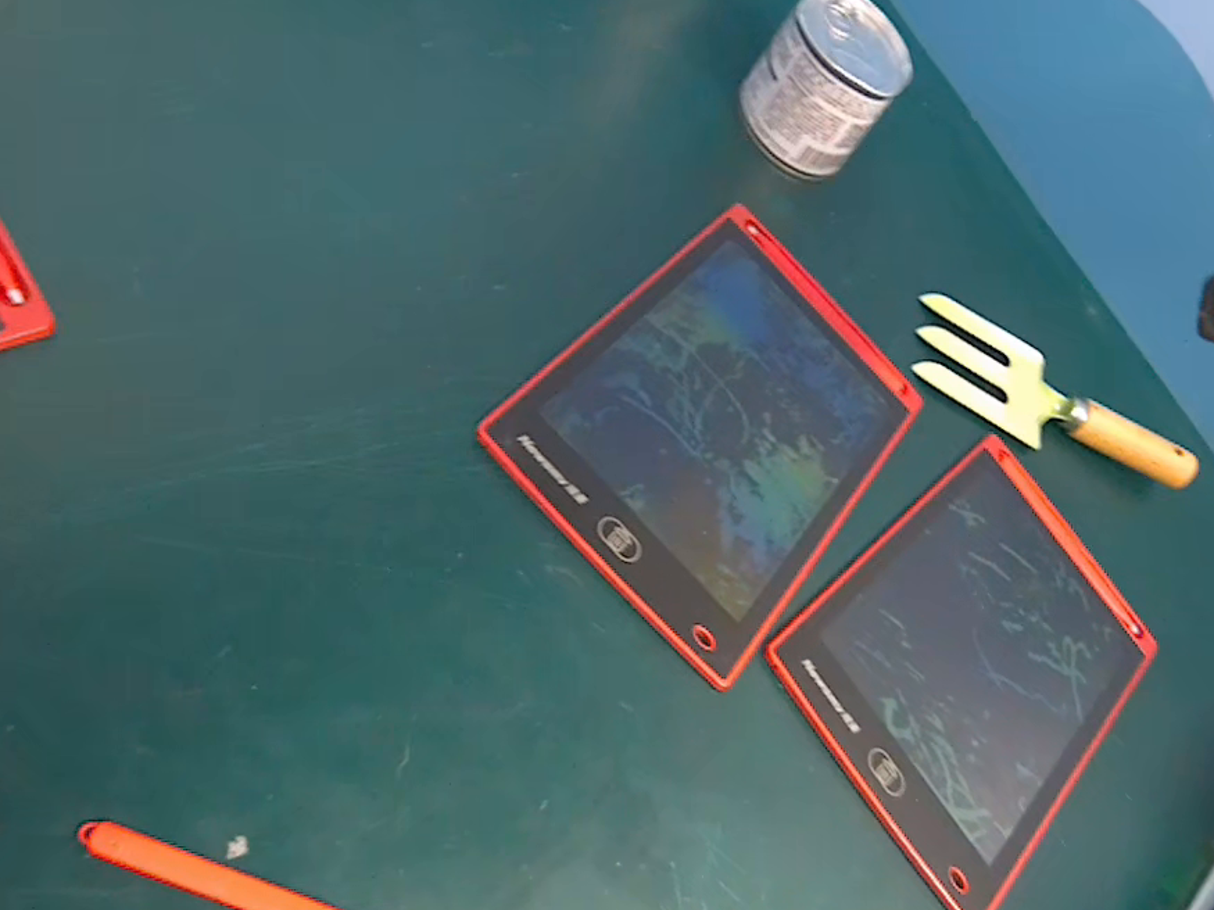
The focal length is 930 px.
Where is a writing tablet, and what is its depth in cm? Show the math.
Position in the image: (966, 655)
Edges: (874, 545), (1067, 794)
Span in the image = sqrt((1067 - 874)**2 + (794 - 545)**2) = 315 px
True span ~ 14.2 cm
Depth = focal length * true span / span in the image = 930 * 14.2 / 315 = 41.9 cm
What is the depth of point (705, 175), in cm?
49.5
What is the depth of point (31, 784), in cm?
26.5
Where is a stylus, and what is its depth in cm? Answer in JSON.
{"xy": [133, 852], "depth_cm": 26.9}
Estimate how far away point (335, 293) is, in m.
0.37
